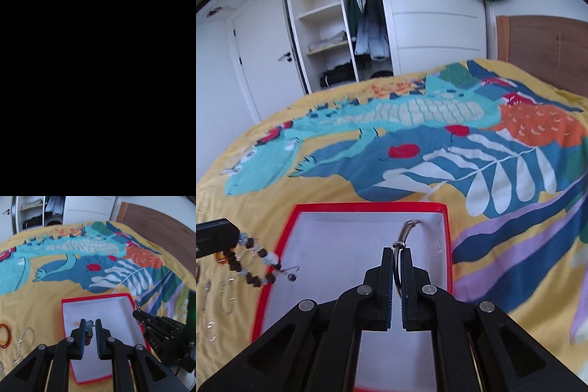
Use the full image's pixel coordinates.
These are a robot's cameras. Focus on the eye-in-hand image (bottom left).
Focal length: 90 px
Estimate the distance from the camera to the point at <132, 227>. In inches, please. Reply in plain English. The point at <132, 227> sits about 35 inches away.
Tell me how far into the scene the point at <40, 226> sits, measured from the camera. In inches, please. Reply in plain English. Somewhere near 34 inches.
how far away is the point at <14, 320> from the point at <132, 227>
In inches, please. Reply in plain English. About 53 inches, straight-line.
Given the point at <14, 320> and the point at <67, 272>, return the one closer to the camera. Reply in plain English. Closer: the point at <14, 320>
